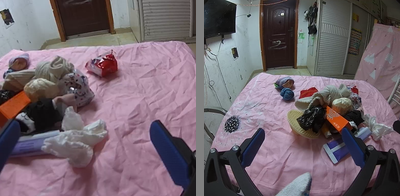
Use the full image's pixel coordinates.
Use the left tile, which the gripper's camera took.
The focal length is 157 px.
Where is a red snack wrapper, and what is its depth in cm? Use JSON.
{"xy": [103, 65], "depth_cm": 27.8}
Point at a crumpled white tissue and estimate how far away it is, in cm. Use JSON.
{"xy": [76, 143], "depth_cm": 14.0}
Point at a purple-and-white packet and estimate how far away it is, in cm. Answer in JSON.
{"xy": [30, 144], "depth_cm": 17.5}
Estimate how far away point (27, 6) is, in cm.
203.9
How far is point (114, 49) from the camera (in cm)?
35.8
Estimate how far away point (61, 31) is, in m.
2.48
